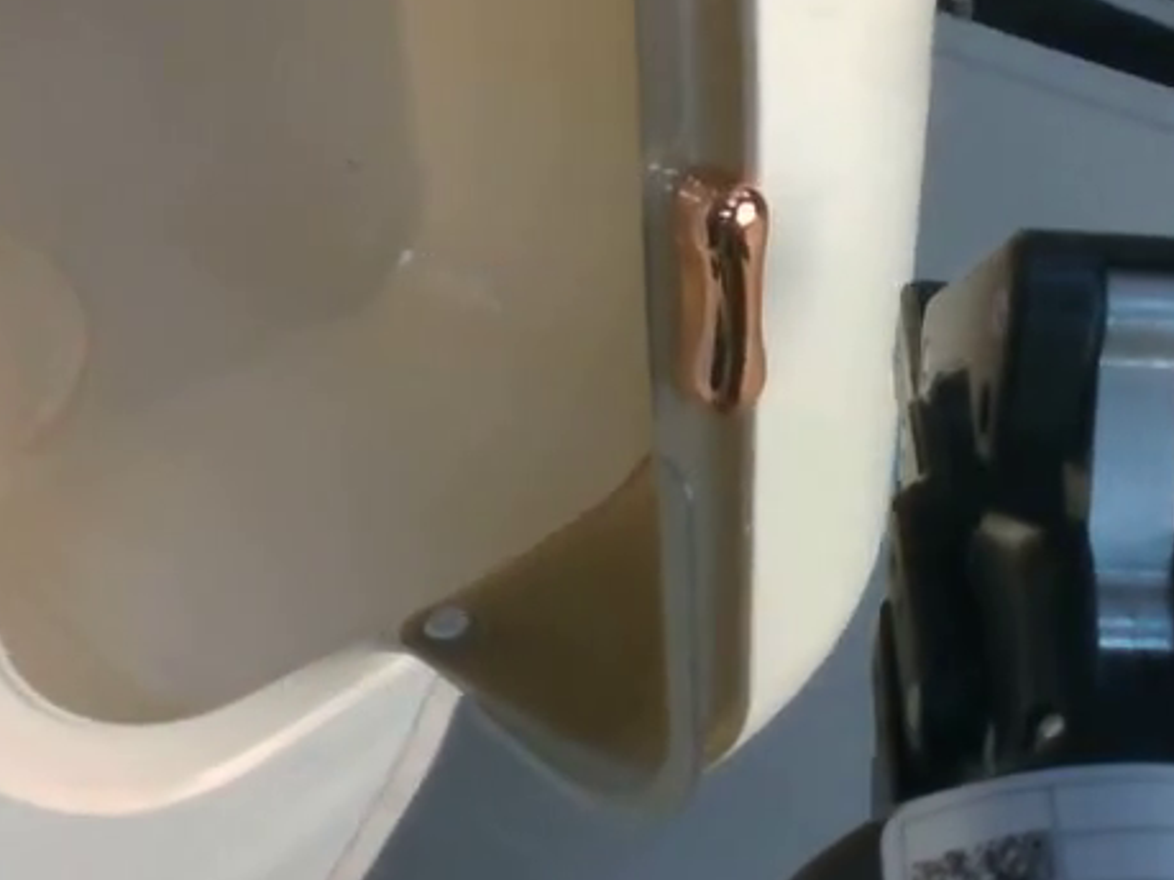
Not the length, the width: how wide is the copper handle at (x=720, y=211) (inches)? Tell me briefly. Side to side, the width of the copper handle at (x=720, y=211) is about 0.5 in.
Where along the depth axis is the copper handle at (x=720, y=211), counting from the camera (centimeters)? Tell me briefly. The copper handle at (x=720, y=211) lies at roughly 25.3 cm from the camera.
